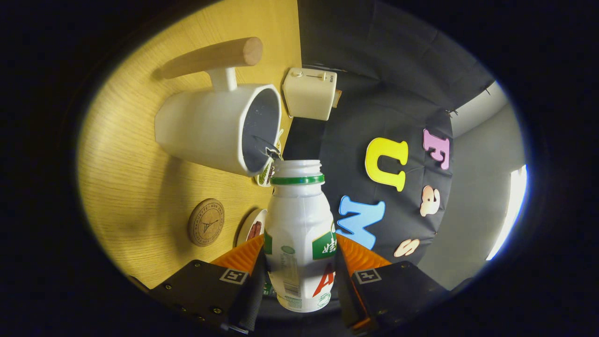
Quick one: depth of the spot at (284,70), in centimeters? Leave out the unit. 38
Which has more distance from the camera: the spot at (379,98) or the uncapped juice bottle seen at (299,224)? spot at (379,98)
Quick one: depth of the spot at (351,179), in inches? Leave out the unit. 31
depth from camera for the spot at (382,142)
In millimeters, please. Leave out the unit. 807
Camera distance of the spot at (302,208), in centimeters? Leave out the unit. 10
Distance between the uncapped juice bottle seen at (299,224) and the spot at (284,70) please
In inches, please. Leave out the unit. 20
